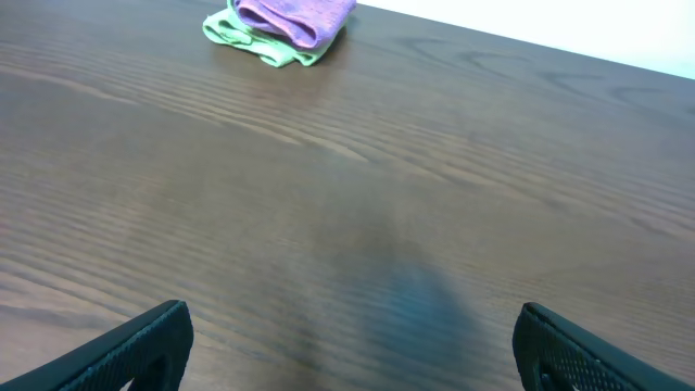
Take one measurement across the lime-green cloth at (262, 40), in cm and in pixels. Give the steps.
True size ≈ 13.6 cm
Endpoints: (205, 19), (316, 60)
Size in pixels = √((316 − 205)² + (60 − 19)²) = 118 px
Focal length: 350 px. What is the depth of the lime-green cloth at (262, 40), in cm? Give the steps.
Depth = focal length × true size ÷ size in pixels = 350 × 13.6 ÷ 118 = 40.3 cm
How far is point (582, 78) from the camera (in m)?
0.485
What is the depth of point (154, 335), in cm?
7.9
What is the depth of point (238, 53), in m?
0.407
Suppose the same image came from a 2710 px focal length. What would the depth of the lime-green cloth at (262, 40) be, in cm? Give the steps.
Depth = focal length × true size ÷ size in pixels = 2710 × 13.6 ÷ 118 = 312.3 cm
